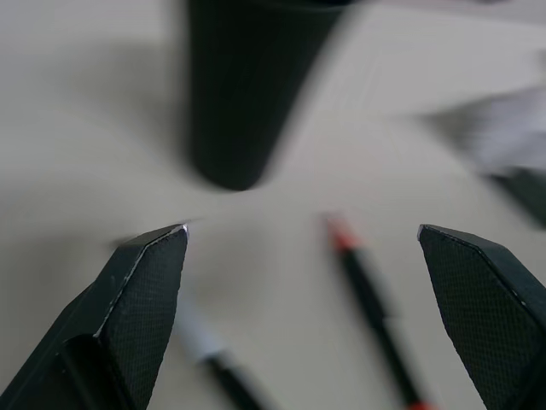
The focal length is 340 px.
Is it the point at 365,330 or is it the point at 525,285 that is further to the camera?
the point at 365,330

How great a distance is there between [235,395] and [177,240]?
7.8 centimetres

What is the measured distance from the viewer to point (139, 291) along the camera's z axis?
0.069 meters

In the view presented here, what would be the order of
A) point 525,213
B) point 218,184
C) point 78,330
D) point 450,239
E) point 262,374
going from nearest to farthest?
1. point 78,330
2. point 450,239
3. point 262,374
4. point 218,184
5. point 525,213

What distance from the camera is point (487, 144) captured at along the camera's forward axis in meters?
0.297

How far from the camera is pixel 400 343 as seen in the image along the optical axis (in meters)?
0.163

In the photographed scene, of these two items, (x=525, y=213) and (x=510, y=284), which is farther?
(x=525, y=213)

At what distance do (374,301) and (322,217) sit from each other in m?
0.055

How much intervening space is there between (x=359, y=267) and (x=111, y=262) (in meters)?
0.140

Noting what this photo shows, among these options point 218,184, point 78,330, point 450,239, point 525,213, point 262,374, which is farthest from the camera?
point 525,213

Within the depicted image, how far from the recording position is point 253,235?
0.180m

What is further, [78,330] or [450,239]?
[450,239]

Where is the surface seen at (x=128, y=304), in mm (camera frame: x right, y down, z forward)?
(-28, 19, 65)

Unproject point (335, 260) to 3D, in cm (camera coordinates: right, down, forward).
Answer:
(3.4, 2.9, 18.2)

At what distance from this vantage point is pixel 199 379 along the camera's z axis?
0.132 metres

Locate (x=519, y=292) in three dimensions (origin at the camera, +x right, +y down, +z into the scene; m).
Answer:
(0.047, 0.016, 0.063)

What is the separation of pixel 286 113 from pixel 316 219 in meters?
0.067

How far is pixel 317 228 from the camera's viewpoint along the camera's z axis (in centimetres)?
19.3

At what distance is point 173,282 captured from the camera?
9.0 cm

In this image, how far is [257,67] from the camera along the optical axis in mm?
134

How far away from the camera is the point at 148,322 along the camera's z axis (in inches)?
2.84

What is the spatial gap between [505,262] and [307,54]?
4.03 inches

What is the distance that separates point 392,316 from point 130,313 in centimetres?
14.2
